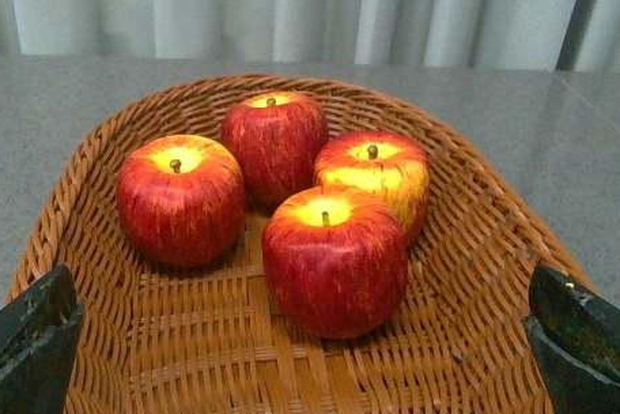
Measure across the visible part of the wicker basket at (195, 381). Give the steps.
Real span ≈ 23.9 cm
Edges: (14, 276), (585, 276)
Apparent span = 585 - 14 = 571 px
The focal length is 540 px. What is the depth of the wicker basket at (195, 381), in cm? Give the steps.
Depth = focal length · real span / apparent span = 540 · 23.9 / 571 = 22.6 cm
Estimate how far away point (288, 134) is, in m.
0.32
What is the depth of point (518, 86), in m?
0.59
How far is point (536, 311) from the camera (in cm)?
9.6
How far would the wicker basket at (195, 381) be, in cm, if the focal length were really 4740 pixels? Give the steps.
Depth = focal length · real span / apparent span = 4740 · 23.9 / 571 = 198.4 cm
